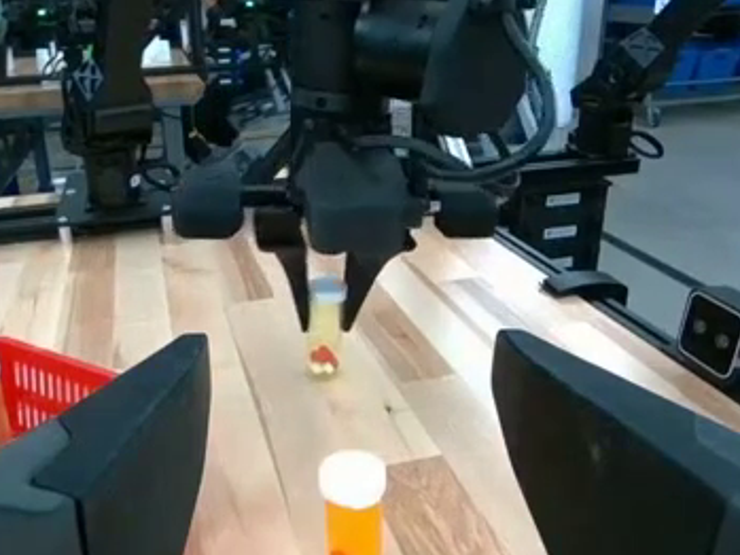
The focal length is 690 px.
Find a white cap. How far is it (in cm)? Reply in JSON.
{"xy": [355, 469], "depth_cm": 27.4}
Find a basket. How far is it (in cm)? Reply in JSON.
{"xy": [51, 382], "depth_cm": 38.4}
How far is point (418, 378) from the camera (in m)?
0.46
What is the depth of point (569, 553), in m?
0.08
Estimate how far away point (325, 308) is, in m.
0.44
